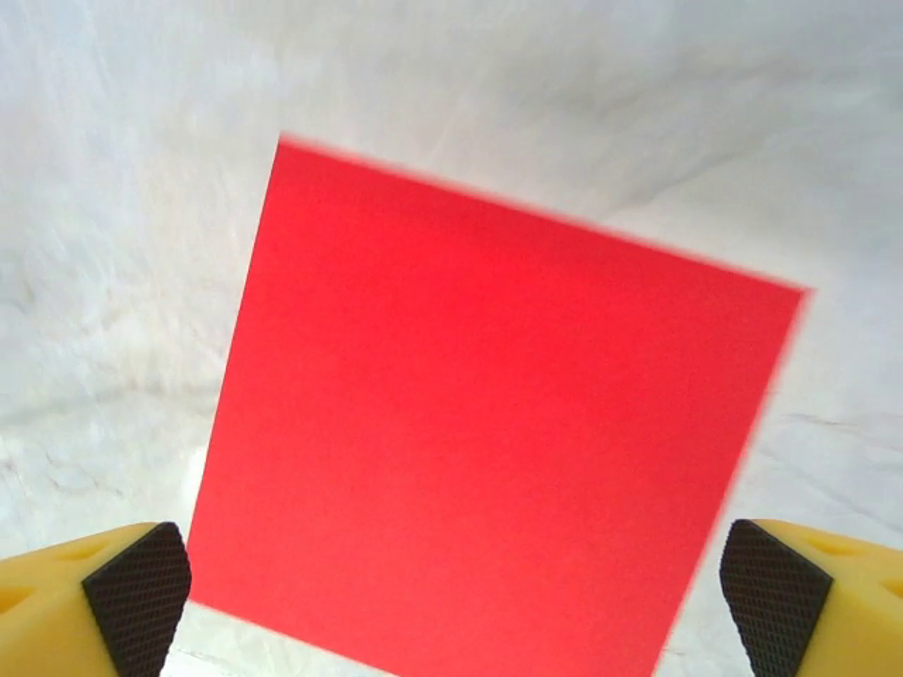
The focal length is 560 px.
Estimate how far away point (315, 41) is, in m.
0.191
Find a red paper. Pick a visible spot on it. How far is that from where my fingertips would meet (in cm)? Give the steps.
Where the fingertips would meet: pixel (453, 549), depth ≈ 9.3 cm
Red paper: pixel (487, 412), depth ≈ 20.2 cm
Ahead = object depth - fingertip depth = 20.2 - 9.3 = 10.9 cm
Right of the fingertips ≈ 1.4 cm
Down from the fingertips ≈ -0.9 cm
Distance = √(ahead² + right² + down²) = √(10.9² + 1.4² + (-0.9)²) = 11.0 cm
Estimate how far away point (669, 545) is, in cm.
20.1
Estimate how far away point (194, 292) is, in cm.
20.9
